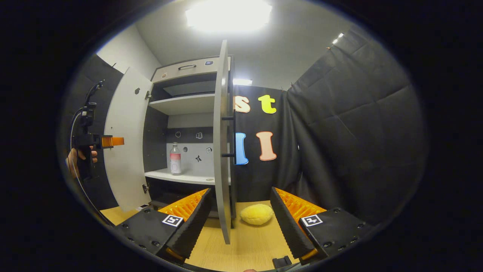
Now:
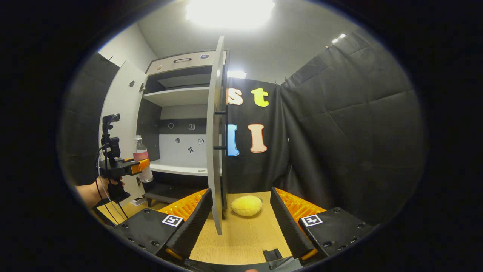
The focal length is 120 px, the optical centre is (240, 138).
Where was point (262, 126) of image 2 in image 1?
[270, 133]
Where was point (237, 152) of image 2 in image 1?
[246, 161]
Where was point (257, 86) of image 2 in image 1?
[263, 93]
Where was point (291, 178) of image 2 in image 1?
[302, 185]
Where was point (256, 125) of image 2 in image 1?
[264, 132]
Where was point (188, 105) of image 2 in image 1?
[195, 113]
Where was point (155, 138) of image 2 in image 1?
[162, 147]
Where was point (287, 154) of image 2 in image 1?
[297, 160]
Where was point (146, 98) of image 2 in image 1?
[152, 106]
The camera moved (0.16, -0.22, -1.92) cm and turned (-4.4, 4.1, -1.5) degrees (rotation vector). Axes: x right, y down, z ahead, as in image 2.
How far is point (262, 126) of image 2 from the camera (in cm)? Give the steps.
Same point in image 1: (270, 133)
Lens distortion: small
With the camera's turn undone = (270, 133) rotated by (4.4, -4.1, 1.5) degrees = (261, 125)
Parallax in x = 261 - 262 = -1 px, too small to triangulate
Estimated depth ≈ 118.3 cm
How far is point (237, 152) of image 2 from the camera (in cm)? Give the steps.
Same point in image 1: (246, 161)
Lens distortion: small
With the camera's turn undone = (246, 161) rotated by (4.4, -4.1, 1.5) degrees = (237, 152)
Parallax in x = 237 - 237 = 0 px, too small to triangulate
Estimated depth ≈ 105.2 cm
